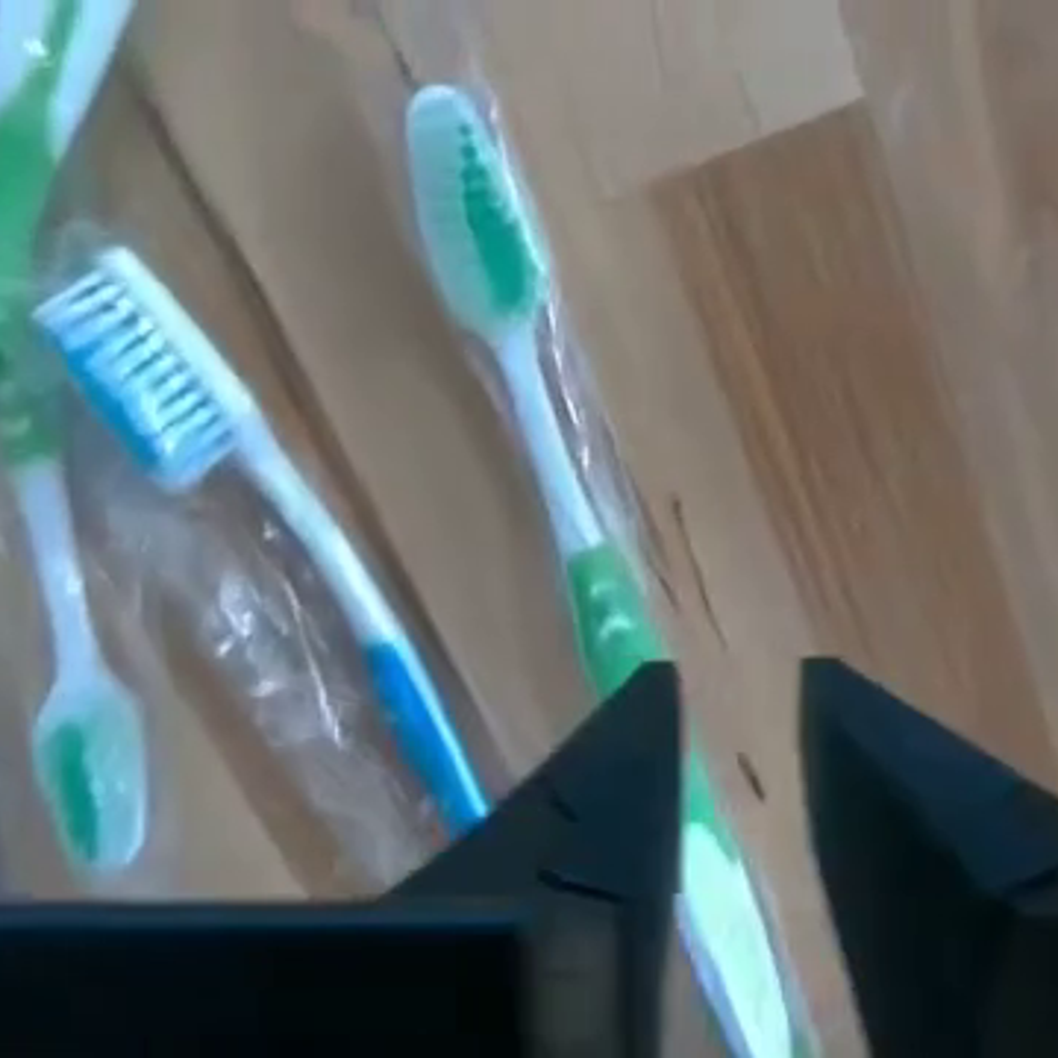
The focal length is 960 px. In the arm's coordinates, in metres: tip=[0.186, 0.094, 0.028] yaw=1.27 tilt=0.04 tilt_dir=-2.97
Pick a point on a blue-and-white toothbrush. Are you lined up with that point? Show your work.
Blue-and-white toothbrush: pixel (151, 371)
Going straight down, the gripper lands at: (737, 562)
Offset right in the picture ≈ -0.083 m
Offset up in the picture ≈ 0.031 m
Picture right, in the arm's axes = (cos(yaw), sin(yaw)) = (cos(1.27), sin(1.27)) = (0.296, 0.955)
Picture up, in the arm's axes = (-sin(yaw), cos(yaw)) = (-0.955, 0.296)
Move = offset right × picture right + offset up × picture up = -0.083 × (0.296, 0.955) + 0.031 × (-0.955, 0.296) = (-0.054, -0.070) m
Goal = tip + move = (0.186, 0.094) + (-0.054, -0.070) = (0.132, 0.024) m
Length of the move = √((-0.054)² + (-0.070)²) = 0.088 m
Lined up (within 0.02 m)? 0.088 ≥ 0.02, so no
